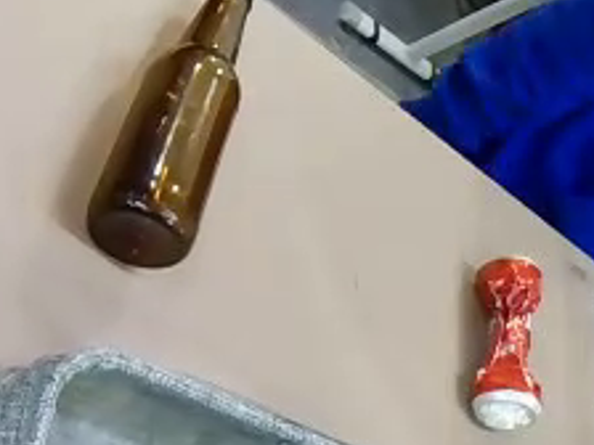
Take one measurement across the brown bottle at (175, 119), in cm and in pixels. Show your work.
Physical span ≈ 5.0 cm
Endpoints: (134, 105), (224, 136)
Span in pixels = √((224 − 134)² + (136 − 105)²) = 95 px
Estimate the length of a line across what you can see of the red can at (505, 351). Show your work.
Physical span ≈ 12.9 cm
Endpoints: (504, 427), (508, 258)
Span in pixels = √((508 − 504)² + (427 − 258)²) = 169 px
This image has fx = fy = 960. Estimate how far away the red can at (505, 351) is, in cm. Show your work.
Depth = focal length × physical span / span in pixels = 960 × 12.9 / 169 = 73.3 cm
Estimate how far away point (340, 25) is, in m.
2.53
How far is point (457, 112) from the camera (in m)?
1.03
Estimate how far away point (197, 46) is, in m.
0.50
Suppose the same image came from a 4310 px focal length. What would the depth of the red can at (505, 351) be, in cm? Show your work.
Depth = focal length × physical span / span in pixels = 4310 × 12.9 / 169 = 329.0 cm
